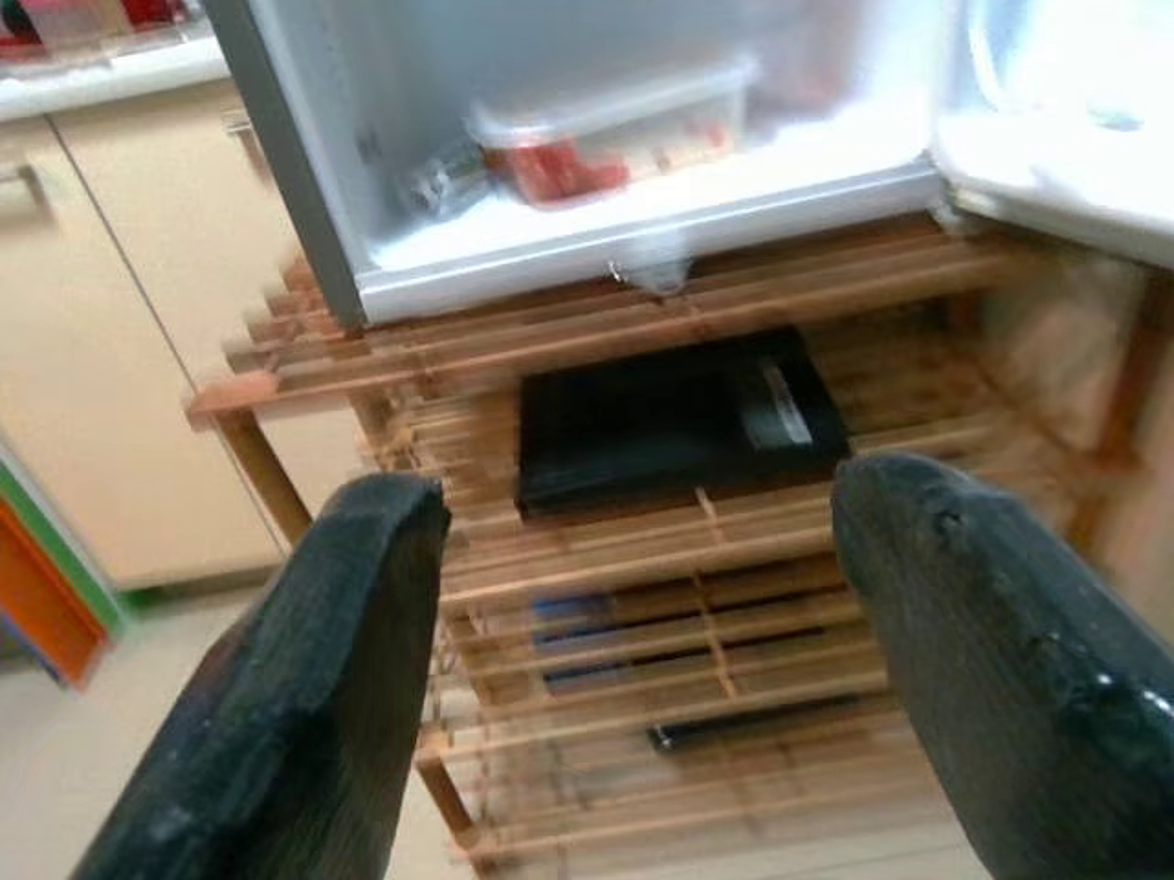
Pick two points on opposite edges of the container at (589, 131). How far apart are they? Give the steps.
Real span ≈ 17.5 cm
Edges: (487, 158), (745, 92)
Span in pixels = sqrt((745 - 487)^2 + (158 - 92)^2) = 266 px
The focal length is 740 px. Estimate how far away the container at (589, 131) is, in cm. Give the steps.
Distance from the camera = focal length * real span / span in pixels = 740 * 17.5 / 266 = 48.7 cm
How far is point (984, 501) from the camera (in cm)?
7.5
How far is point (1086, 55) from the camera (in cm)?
26.0
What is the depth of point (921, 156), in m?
0.439
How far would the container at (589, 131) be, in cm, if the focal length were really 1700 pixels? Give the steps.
Distance from the camera = focal length * real span / span in pixels = 1700 * 17.5 / 266 = 111.8 cm
